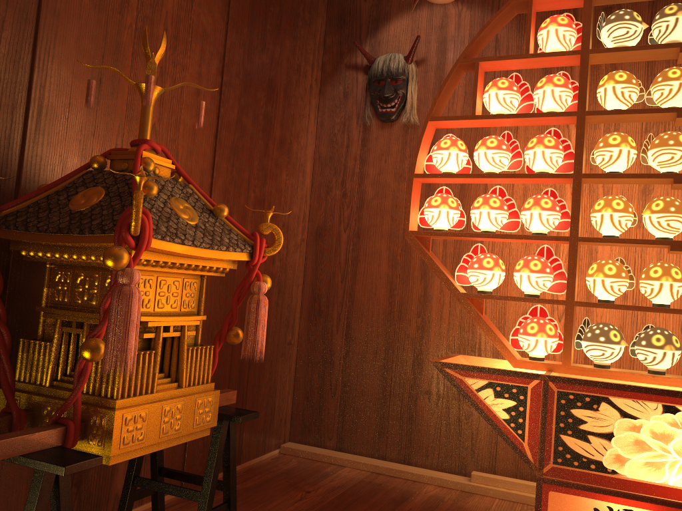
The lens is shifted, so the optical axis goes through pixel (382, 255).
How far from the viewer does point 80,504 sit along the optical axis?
1.86 metres

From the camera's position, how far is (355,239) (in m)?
3.01

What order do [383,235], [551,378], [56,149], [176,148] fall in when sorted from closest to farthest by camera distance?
[56,149] → [551,378] → [176,148] → [383,235]

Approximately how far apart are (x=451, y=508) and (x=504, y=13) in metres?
1.94

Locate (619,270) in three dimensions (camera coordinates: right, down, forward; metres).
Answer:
(0.79, 0.05, 1.96)

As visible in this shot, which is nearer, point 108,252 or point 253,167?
point 108,252

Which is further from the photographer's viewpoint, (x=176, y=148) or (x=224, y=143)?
(x=224, y=143)

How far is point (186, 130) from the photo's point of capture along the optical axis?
2218 millimetres

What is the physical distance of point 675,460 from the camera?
1.74m

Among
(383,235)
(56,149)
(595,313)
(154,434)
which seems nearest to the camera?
(154,434)

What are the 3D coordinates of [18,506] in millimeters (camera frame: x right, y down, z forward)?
(-1019, 703, 1651)

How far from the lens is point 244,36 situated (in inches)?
98.7

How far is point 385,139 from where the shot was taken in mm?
2999

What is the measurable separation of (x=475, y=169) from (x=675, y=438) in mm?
1492

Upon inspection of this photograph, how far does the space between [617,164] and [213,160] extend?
5.02 feet

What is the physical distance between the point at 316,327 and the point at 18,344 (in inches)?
65.9

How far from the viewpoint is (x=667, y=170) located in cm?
196

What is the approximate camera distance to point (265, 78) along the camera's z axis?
106 inches

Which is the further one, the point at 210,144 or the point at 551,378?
the point at 210,144

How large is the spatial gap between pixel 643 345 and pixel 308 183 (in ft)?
6.04

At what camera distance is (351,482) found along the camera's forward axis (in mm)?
2581

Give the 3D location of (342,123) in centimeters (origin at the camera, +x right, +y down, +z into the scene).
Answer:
(-21, -70, 310)

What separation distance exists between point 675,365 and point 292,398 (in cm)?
182
